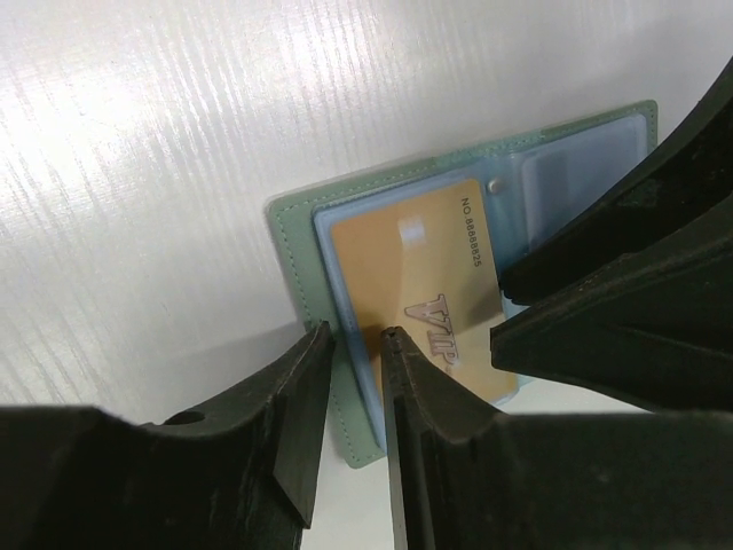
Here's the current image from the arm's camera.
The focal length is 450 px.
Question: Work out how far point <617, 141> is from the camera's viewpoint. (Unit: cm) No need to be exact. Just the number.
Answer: 17

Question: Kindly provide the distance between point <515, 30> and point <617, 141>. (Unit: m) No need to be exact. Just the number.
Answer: 0.06

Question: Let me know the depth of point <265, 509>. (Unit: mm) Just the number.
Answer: 81

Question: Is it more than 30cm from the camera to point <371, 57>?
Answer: No

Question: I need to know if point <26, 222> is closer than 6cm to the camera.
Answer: No

